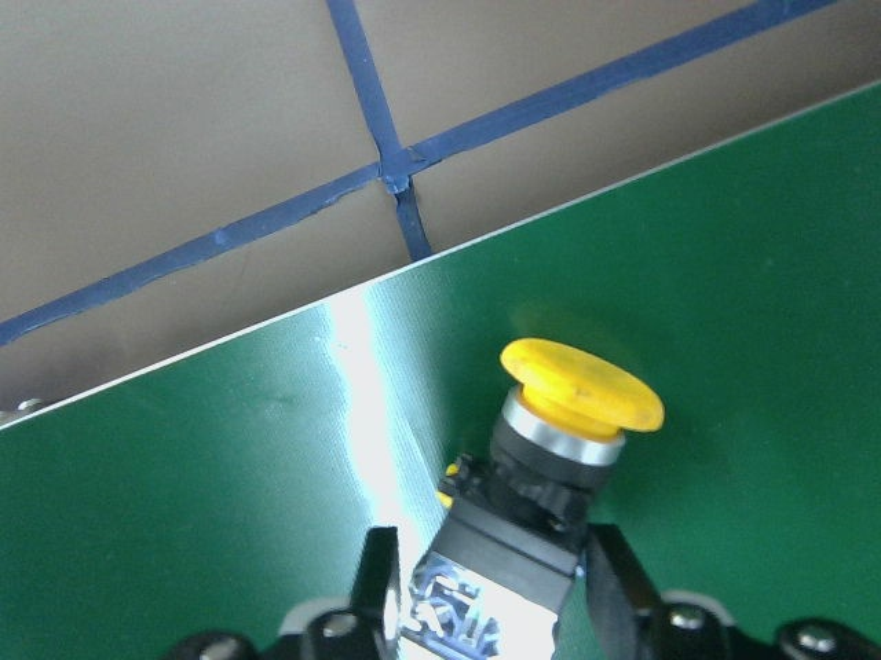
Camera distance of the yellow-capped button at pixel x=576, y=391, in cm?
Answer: It's roughly 14.8 centimetres from the lens.
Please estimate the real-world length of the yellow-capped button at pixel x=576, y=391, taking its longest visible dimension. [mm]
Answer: 41 millimetres end to end.
